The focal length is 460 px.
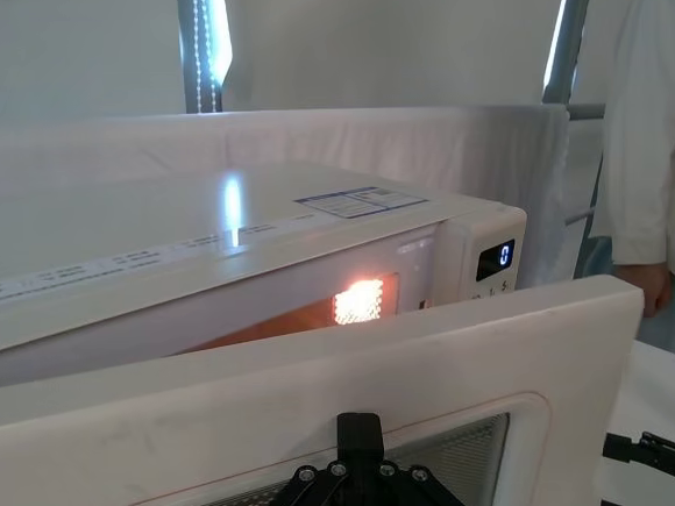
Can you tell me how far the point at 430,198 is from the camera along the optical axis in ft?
1.26

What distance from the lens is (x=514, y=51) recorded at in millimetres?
1469

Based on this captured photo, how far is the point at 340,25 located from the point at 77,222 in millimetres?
799

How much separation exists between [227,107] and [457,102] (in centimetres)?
76.0

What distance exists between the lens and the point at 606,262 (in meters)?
0.92

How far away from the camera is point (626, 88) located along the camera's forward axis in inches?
30.71

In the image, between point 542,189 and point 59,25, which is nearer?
point 59,25

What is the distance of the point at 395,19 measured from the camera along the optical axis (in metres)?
1.05

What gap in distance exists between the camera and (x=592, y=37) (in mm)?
1634

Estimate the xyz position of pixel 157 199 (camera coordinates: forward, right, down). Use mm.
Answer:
(374, -146, -44)

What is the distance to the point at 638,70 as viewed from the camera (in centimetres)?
76.8

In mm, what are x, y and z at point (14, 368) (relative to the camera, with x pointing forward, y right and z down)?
(160, -115, 41)

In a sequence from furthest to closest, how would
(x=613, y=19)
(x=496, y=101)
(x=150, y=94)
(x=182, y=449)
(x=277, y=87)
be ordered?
(x=613, y=19) > (x=496, y=101) > (x=277, y=87) > (x=150, y=94) > (x=182, y=449)

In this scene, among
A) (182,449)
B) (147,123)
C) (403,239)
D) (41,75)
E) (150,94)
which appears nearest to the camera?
(182,449)

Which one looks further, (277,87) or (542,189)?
(542,189)

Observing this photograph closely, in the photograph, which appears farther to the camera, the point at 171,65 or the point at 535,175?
the point at 535,175

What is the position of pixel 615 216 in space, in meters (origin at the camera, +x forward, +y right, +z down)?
(0.808, 0.485, -0.063)

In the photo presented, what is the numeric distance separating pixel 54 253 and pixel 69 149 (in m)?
0.24

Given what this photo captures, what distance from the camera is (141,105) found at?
70.0 centimetres

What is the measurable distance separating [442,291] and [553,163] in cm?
99.5

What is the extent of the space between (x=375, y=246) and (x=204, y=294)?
0.12 m

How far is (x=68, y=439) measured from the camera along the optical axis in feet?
0.46

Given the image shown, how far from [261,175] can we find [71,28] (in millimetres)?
380
